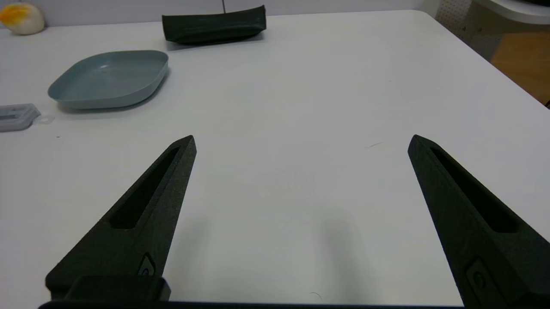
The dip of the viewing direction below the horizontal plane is 43 degrees.
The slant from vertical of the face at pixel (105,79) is 82 degrees.
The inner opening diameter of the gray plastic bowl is 13 centimetres.
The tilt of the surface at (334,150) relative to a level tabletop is 0 degrees.
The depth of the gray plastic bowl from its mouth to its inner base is 2 centimetres.
